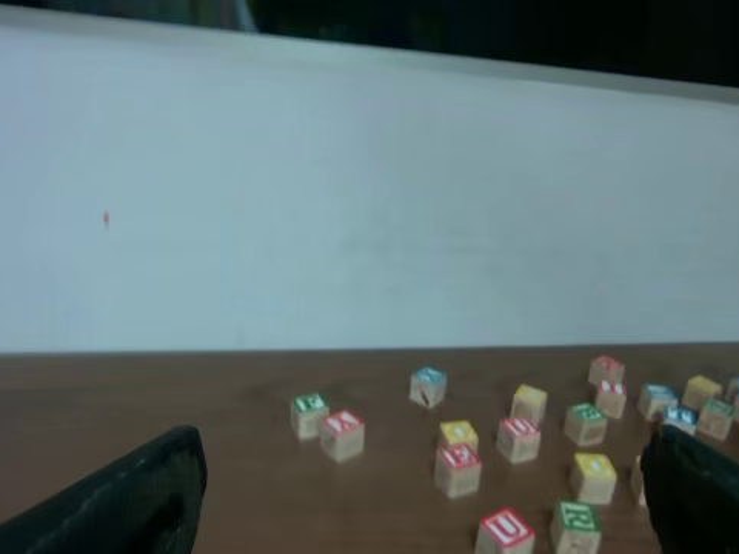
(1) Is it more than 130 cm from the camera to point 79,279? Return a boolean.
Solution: false
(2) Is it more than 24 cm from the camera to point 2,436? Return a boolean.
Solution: true
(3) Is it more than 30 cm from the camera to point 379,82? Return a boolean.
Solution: true
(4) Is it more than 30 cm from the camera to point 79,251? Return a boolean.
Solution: true
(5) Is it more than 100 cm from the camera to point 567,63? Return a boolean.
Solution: false
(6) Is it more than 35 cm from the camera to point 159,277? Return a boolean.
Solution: true
